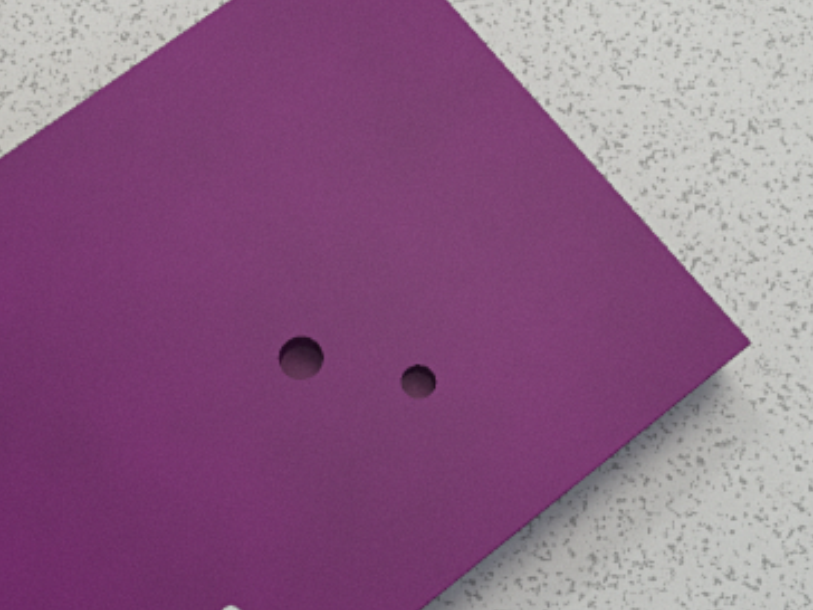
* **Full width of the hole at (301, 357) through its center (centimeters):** 1.2 centimetres
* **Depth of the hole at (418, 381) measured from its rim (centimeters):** 0.9 centimetres
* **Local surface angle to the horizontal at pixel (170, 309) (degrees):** 0°
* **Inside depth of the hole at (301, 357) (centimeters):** 1.1 centimetres
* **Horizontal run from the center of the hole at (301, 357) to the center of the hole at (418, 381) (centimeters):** 3.2 centimetres
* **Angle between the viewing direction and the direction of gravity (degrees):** 16°
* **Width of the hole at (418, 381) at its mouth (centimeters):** 0.9 centimetres
